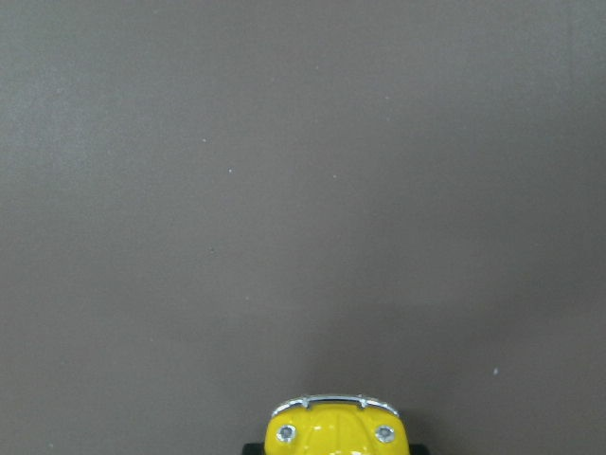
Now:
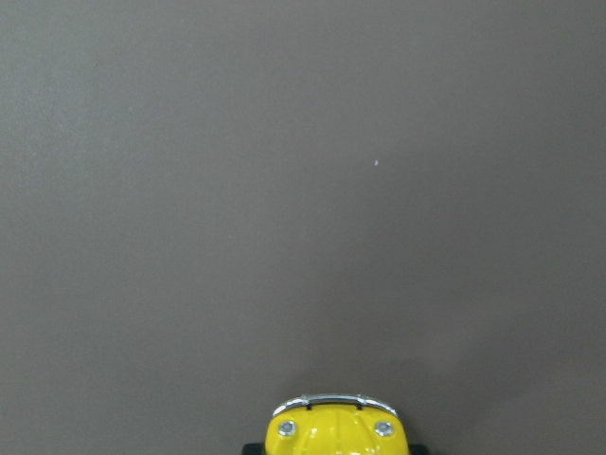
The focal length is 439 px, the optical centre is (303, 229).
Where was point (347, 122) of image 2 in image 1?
[464, 321]
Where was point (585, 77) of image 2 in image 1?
out of view
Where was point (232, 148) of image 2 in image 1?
[347, 342]
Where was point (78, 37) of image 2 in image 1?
[191, 216]
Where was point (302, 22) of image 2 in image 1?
[420, 211]
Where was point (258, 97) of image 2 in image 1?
[374, 290]
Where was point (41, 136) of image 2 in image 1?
[156, 319]
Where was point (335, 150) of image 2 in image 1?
[451, 350]
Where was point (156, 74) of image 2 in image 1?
[271, 260]
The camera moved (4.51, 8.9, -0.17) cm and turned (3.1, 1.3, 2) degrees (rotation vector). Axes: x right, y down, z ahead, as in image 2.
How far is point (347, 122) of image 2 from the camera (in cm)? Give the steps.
In image 1: (464, 321)
Lens distortion: small
With the camera's turn undone = (464, 321) rotated by (-3.1, -1.3, -2) degrees = (458, 340)
Parallax in y = 340 - 122 = 218 px
Pixels from centre = 340 - 229 = 111 px
Depth = (focal length * move down - pixels from centre * move ahead) / parallax = (439 * 8.9 - 111 * (-0.17)) / 218 = (3907.1 - (-18.87)) / 218 = 3925.97 / 218 = 18.0 cm
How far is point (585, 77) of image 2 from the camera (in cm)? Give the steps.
In image 1: out of view, so can't triangulate
Depth by eye ~ 18.1 cm
